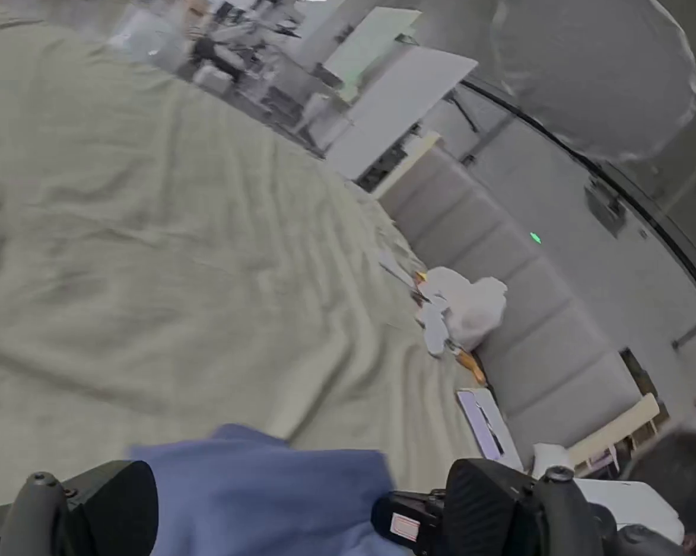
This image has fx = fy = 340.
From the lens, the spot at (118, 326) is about 8.5 in away.
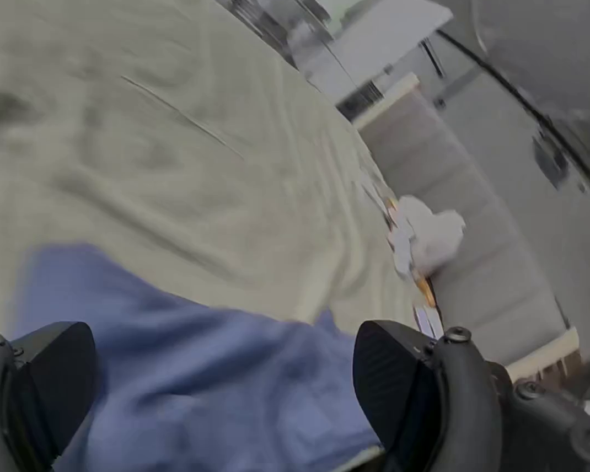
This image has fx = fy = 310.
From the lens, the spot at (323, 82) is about 125.3 in away.
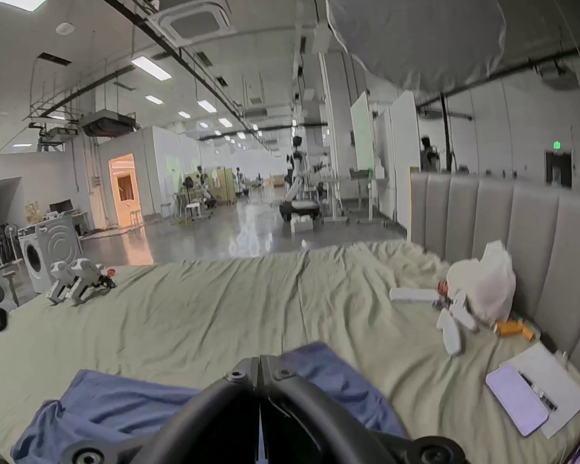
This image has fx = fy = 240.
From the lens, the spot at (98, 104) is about 203.0 in away.
